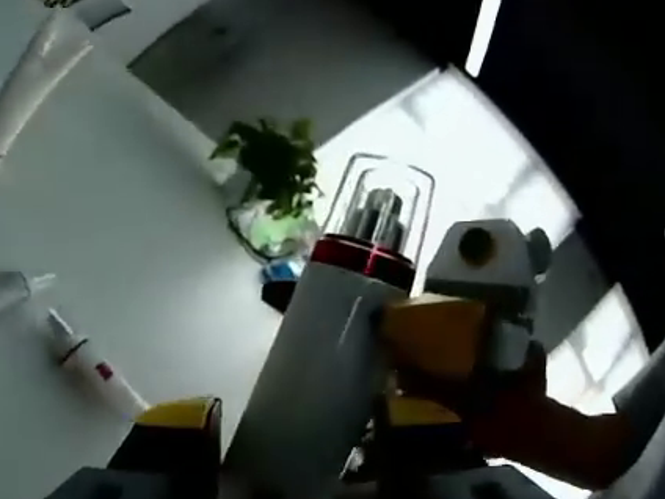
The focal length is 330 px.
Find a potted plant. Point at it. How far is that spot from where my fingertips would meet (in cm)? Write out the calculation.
Where the fingertips would meet: pixel (294, 374), depth ~ 12.4 cm
Potted plant: pixel (275, 187), depth ~ 101.0 cm
Ahead = object depth - fingertip depth = 101.0 - 12.4 = 88.6 cm
Right of the fingertips ~ -7.7 cm
Down from the fingertips ~ -23.0 cm
Distance = sqrt(ahead**2 + right**2 + down**2) = sqrt(88.6**2 + (-7.7)**2 + (-23.0)**2) = 91.9 cm
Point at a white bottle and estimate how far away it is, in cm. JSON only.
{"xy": [72, 349], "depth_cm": 20.9}
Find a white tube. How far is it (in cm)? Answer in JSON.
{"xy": [60, 43], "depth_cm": 18.6}
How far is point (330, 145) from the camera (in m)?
2.535
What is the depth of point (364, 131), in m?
2.499
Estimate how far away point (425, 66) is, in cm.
246.2
